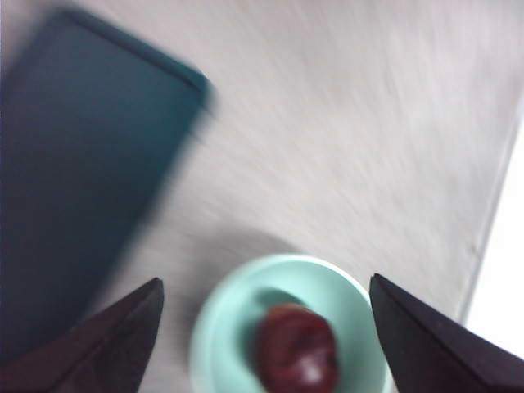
Prompt: Which side of the fingers is the teal bowl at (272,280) on, and how far over in centimeters?
Response: 0.2 centimeters right.

Prompt: How far should you strafe to line up with the plum in centimeters?
Response: 1.6 centimeters right.

Prompt: What is the depth gap between the gripper fingertips and the teal bowl, along the approach direction only in centimeters?
Response: 12.6 centimeters.

Prompt: How much approach distance remains between the fingertips and the plum in centimeters?
Response: 7.4 centimeters.

Prompt: The plum relative to the end effector axis, up/down, as seen from the wrist camera in centimeters?
Response: 9.2 centimeters down.

